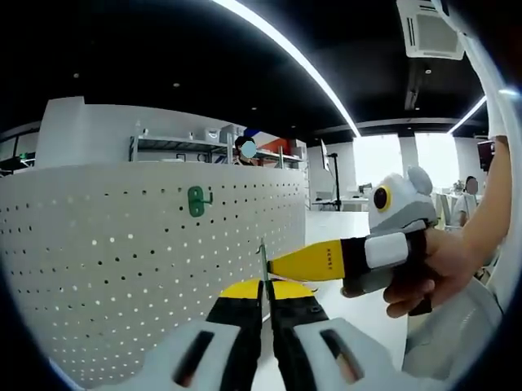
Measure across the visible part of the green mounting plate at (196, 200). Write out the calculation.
True span ≈ 4.4 cm
Opposite edges: (199, 186), (199, 216)
Span in pixels = 216 − 186 = 30 px
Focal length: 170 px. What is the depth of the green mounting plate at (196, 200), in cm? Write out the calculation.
Depth = focal length × true span ÷ span in pixels = 170 × 4.4 ÷ 30 = 24.9 cm
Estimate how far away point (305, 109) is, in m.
3.57
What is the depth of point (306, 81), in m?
2.52
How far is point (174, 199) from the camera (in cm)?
21.2
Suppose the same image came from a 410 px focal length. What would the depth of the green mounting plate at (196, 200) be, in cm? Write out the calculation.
Depth = focal length × true span ÷ span in pixels = 410 × 4.4 ÷ 30 = 60.1 cm
